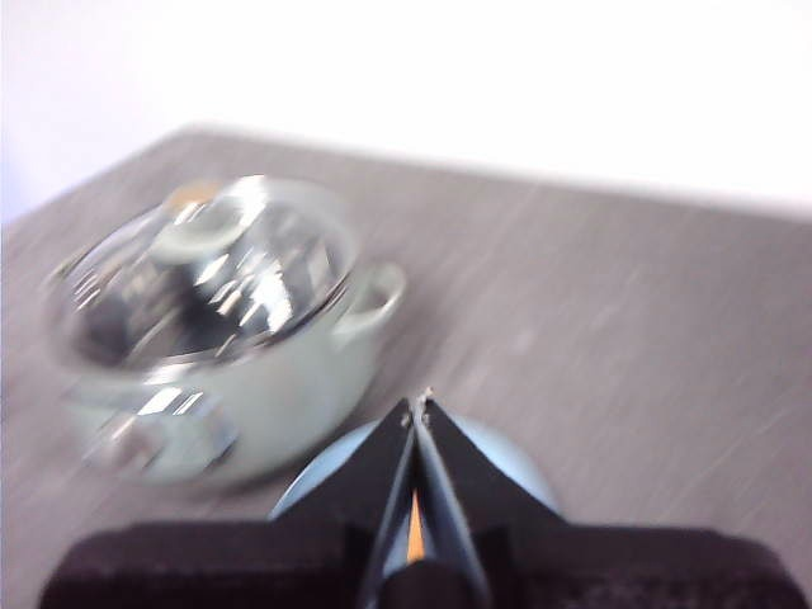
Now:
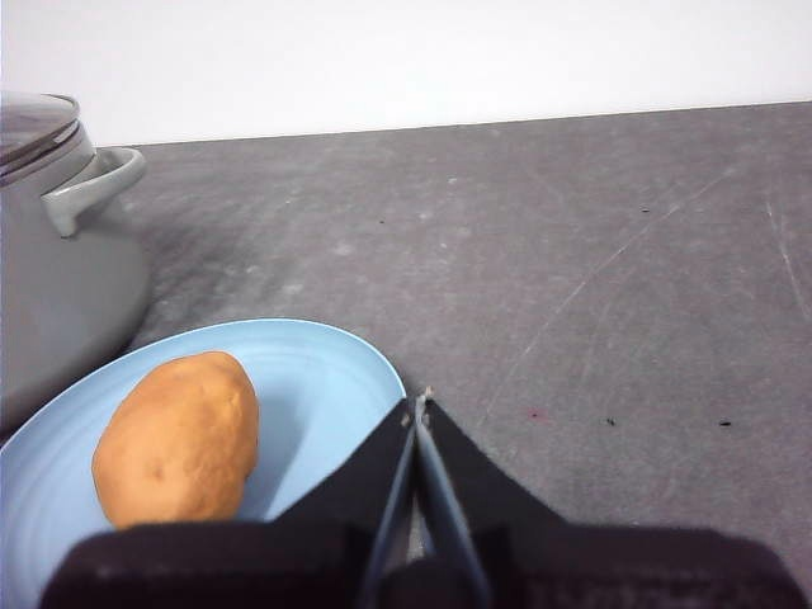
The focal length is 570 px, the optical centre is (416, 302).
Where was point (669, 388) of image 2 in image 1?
hidden
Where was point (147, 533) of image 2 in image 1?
on the gripper
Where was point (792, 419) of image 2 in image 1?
out of view
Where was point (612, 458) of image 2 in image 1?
out of view
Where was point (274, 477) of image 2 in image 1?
hidden
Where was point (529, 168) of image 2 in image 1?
[715, 280]
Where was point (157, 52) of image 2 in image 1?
[391, 84]
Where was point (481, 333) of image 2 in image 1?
[631, 480]
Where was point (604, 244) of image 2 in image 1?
[767, 408]
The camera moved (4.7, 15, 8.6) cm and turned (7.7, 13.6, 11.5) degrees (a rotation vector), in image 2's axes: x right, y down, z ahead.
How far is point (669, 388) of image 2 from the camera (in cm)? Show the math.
Match in image 1: hidden, so can't triangulate
Depth ≈ 29.8 cm
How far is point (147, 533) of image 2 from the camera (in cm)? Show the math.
Match in image 1: it moves with the camera, so can't triangulate
Depth ≈ 5.6 cm
